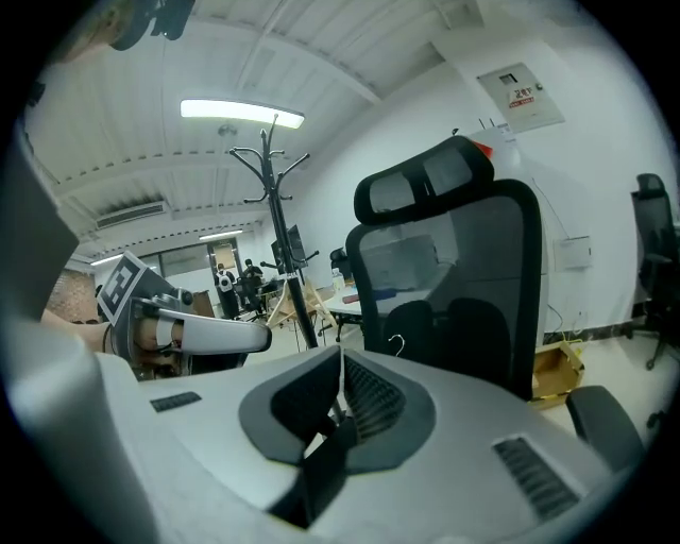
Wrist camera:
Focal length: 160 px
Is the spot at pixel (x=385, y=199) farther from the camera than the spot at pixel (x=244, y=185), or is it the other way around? The spot at pixel (x=244, y=185).
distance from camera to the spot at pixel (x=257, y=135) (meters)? About 1.61 m.
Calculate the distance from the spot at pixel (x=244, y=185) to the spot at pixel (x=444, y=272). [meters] About 3.59 m.
